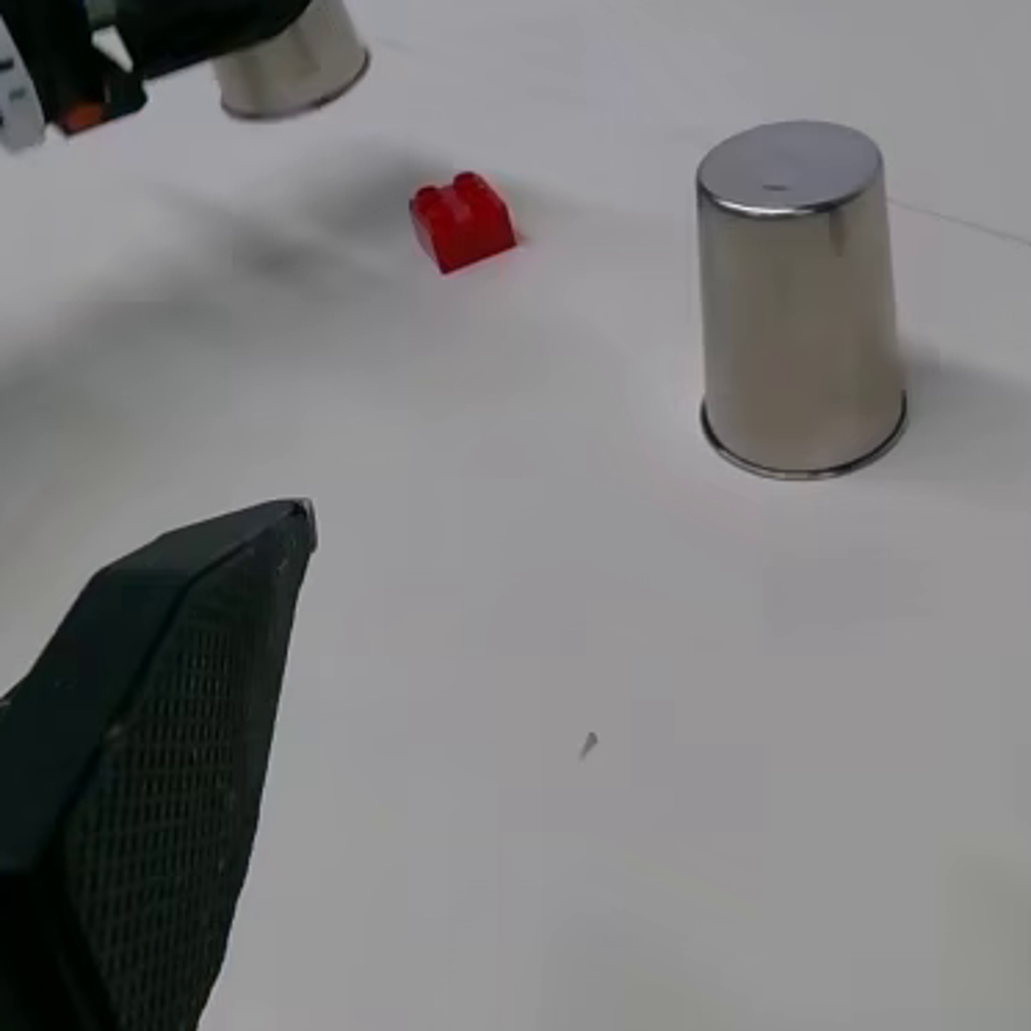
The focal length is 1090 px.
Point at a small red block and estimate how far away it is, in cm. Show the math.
Position in the image: (460, 219)
Opposite edges: (421, 236), (504, 203)
Size in pixels = √((504 − 421)² + (236 − 203)²) = 89 px
True size ≈ 3.3 cm
Depth = focal length × true size ÷ size in pixels = 1090 × 3.3 ÷ 89 = 40.4 cm
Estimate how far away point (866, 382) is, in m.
0.28
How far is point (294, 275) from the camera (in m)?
0.42
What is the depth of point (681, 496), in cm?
30.1
